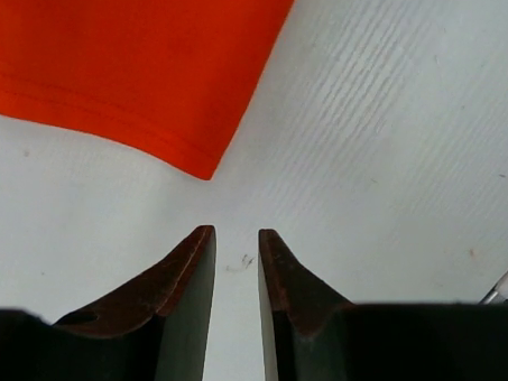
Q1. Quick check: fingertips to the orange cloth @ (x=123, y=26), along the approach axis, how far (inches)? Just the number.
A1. 3.9

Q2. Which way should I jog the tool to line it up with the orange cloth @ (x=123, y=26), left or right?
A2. left

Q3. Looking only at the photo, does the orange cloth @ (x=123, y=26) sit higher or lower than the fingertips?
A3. higher

